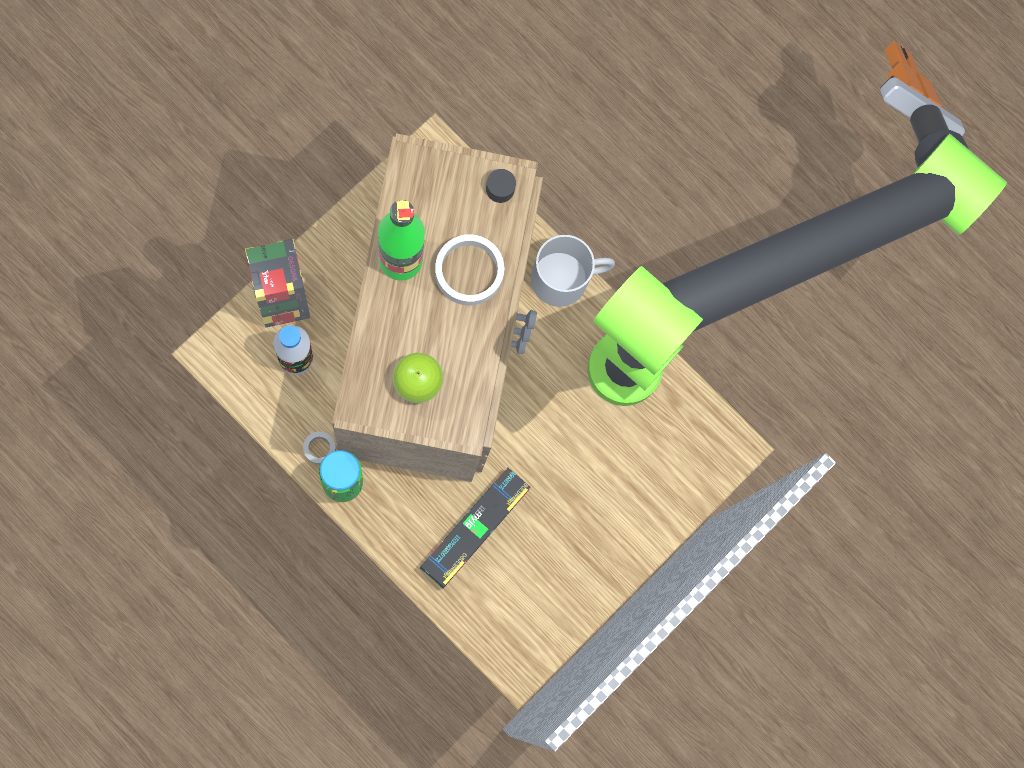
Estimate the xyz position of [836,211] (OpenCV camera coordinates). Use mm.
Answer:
(387, -206, 2009)

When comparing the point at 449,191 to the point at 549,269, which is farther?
the point at 549,269

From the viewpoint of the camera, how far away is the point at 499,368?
2.295 metres

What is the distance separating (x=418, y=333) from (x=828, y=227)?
59.3 cm

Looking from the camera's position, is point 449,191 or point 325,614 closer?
point 449,191

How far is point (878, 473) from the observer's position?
3.359 m

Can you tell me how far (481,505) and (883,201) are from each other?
2.574ft

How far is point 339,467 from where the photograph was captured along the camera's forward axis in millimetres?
2377

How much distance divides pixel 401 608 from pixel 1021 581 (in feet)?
4.029

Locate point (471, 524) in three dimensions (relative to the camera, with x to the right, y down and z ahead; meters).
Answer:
(-0.060, 0.207, 2.479)

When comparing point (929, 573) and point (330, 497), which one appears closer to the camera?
point (330, 497)

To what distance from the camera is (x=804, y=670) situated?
10.750 feet

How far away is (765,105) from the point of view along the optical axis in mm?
3485

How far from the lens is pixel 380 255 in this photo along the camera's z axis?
2.231 m

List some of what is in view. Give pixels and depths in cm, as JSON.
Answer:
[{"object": "bottle", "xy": [401, 242], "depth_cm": 213.7}, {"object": "mug", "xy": [565, 270], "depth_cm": 259.5}]

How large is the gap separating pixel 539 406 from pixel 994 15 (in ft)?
5.310

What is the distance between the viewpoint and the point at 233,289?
3335 millimetres

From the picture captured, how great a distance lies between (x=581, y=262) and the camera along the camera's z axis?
2588 millimetres
